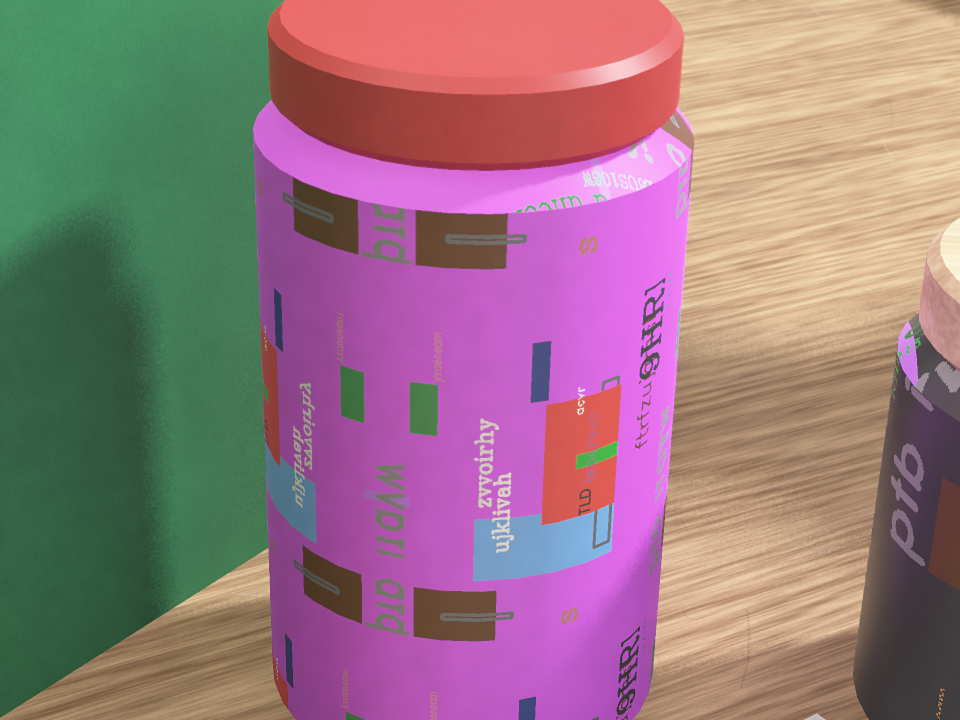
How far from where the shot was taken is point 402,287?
295 mm

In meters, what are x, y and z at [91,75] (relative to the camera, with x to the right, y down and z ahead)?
(-0.068, -0.050, 0.332)

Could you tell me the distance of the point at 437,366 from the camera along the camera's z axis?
0.986 ft

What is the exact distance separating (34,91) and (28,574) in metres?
0.093

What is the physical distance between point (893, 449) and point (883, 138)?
1.088 ft

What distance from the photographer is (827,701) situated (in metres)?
0.372

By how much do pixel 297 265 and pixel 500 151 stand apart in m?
0.041

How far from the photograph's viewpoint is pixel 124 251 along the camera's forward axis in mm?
352

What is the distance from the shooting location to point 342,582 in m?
0.327

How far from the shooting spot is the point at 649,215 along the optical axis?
0.992ft

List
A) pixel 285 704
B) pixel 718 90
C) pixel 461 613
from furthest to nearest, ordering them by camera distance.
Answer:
pixel 718 90
pixel 285 704
pixel 461 613

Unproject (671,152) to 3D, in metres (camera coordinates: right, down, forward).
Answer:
(0.031, -0.034, 0.307)

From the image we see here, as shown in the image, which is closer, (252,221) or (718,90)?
(252,221)

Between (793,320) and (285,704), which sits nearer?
(285,704)

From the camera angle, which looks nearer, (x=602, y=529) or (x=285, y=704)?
(x=602, y=529)

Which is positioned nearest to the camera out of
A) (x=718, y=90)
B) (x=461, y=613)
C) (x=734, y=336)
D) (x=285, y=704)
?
(x=461, y=613)

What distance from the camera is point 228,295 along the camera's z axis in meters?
0.380

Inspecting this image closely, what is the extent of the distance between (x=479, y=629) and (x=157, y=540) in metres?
0.090

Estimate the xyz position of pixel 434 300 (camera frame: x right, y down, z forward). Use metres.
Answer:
(-0.007, -0.009, 0.295)

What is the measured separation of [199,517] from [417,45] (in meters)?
0.136

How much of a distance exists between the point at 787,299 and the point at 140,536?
0.225 metres

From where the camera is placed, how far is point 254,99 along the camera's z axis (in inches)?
14.51

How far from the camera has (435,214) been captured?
289 mm
